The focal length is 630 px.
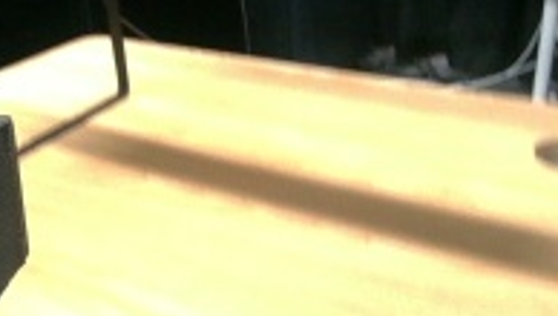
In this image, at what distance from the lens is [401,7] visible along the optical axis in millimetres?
2237

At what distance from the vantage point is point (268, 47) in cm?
187.3

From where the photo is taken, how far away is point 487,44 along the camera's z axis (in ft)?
6.772

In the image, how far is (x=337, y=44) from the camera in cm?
216.9

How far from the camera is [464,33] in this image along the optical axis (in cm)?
210.2

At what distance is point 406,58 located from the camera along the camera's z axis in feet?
7.417
